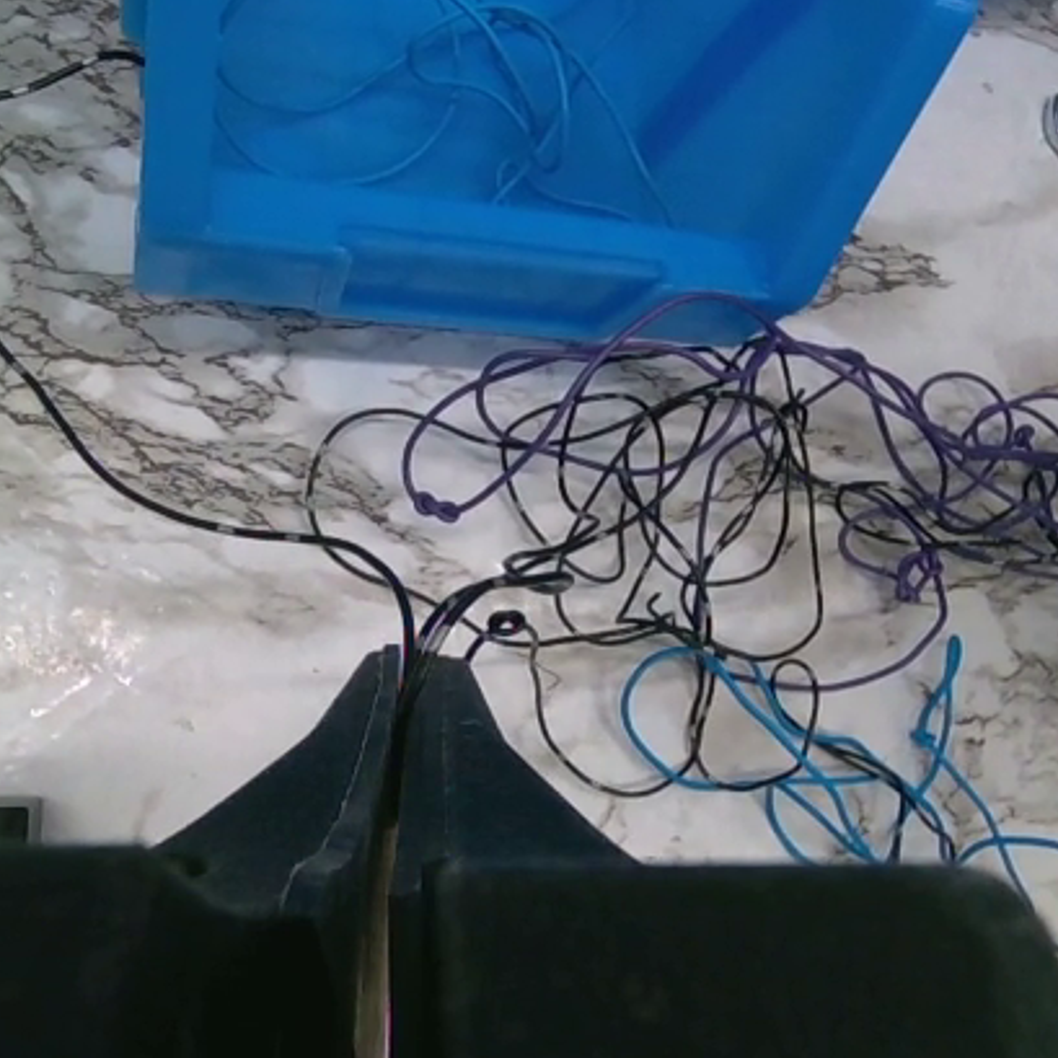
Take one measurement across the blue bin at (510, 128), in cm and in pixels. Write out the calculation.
True span ≈ 15.0 cm
Opposite edges: (146, 130), (906, 130)
Apparent span = 906 - 146 = 760 px
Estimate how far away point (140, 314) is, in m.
0.242
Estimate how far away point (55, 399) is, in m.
0.232
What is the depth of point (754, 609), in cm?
28.4
